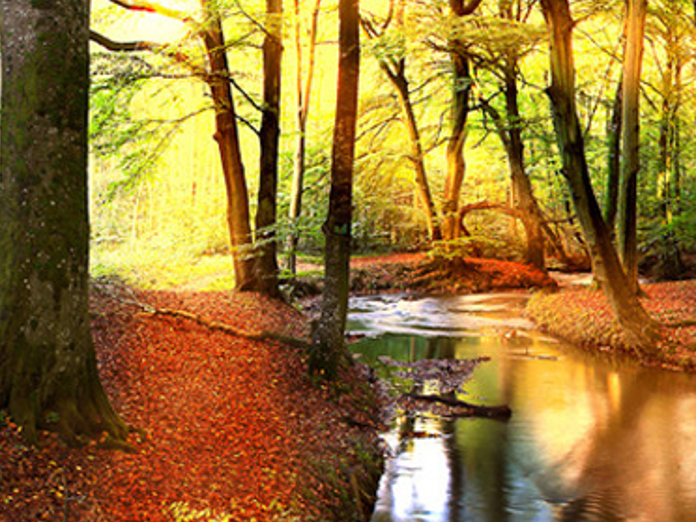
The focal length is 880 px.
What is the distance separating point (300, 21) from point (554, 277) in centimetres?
1439

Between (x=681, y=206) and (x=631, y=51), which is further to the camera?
(x=681, y=206)

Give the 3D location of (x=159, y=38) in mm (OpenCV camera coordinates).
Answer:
(-3981, -4977, 21298)

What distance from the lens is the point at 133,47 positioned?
1609 cm

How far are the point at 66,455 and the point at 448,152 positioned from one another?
20.5 meters

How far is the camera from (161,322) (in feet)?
39.2

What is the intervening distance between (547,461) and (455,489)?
1.39m

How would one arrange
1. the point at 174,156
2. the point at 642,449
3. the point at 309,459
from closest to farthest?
the point at 309,459 < the point at 642,449 < the point at 174,156

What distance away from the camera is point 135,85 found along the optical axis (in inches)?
652

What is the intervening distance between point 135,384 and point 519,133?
16.5m

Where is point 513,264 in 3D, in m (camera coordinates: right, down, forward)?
(5.55, 0.13, 29.11)

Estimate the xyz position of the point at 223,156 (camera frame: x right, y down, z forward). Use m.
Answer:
(-2.19, -1.97, 17.62)

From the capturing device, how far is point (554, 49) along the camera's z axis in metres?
13.6

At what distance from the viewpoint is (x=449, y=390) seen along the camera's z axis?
479 inches

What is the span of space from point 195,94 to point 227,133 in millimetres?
3691

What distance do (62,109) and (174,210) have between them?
29.6 m

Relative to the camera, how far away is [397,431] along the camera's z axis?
1000 centimetres

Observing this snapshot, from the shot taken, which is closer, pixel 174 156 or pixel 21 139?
pixel 21 139

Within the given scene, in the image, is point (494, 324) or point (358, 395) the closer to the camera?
point (358, 395)

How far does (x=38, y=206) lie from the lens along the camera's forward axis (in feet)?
20.1

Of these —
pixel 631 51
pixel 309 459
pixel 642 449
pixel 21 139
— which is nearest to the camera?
pixel 21 139

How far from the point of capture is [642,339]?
14367 millimetres

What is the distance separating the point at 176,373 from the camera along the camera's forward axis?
9283 millimetres
